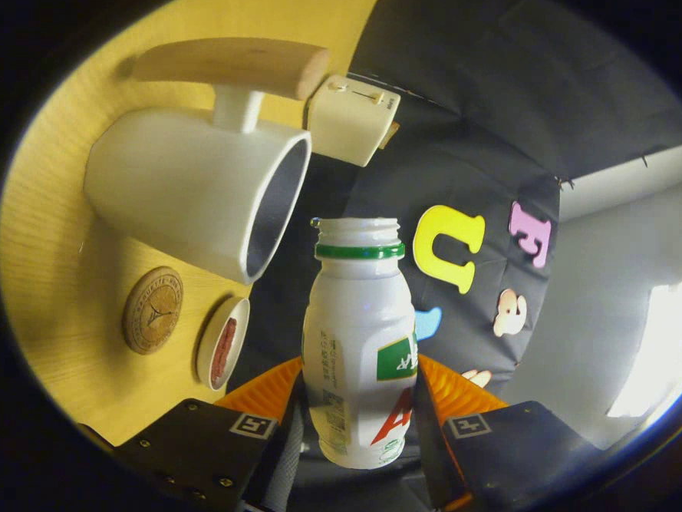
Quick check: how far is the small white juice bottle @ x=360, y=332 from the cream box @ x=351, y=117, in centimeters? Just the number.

39.0

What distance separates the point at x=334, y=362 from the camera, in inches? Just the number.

3.5

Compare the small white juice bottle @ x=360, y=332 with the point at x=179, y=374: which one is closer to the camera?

small white juice bottle @ x=360, y=332

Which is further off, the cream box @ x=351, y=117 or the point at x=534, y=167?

point at x=534, y=167

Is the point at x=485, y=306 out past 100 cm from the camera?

Nope

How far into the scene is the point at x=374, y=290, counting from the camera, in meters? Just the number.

0.090

